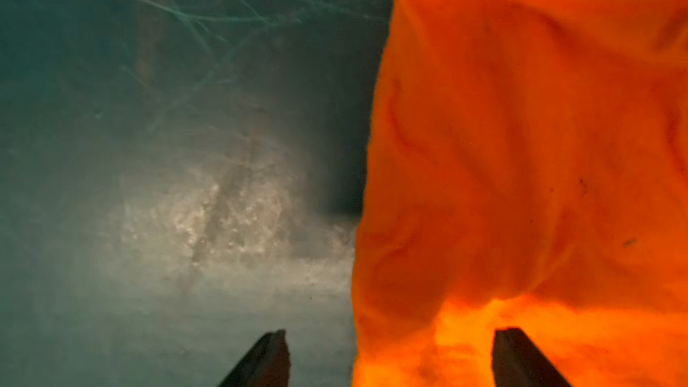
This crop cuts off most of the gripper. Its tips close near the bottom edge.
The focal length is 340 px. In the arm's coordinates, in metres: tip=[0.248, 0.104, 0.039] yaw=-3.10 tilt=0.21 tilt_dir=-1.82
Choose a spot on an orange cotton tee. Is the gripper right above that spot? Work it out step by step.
Orange cotton tee: at (618, 195)
Spot straight below the gripper: (381, 333)
Gap right in the picture ~ 0.075 m
Gap up in the picture ~ 0.040 m
Picture right, in the arm's axes = (cos(yaw), sin(yaw)) = (cos(-3.10), sin(-3.10)) = (-0.999, -0.042)
Picture up, in the arm's axes = (-sin(yaw), cos(yaw)) = (0.042, -0.999)
Move = gap right * picture right + gap up * picture up = 0.075 * (-0.999, -0.042) + 0.040 * (0.042, -0.999) = (-0.073, -0.043) m
Goal = tip + move = (0.248, 0.104) + (-0.073, -0.043) = (0.175, 0.061) m
Distance to move = sqrt((-0.073)**2 + (-0.043)**2) = 0.085 m
Lined up (within 0.02 m)? 0.085 >= 0.02, so no
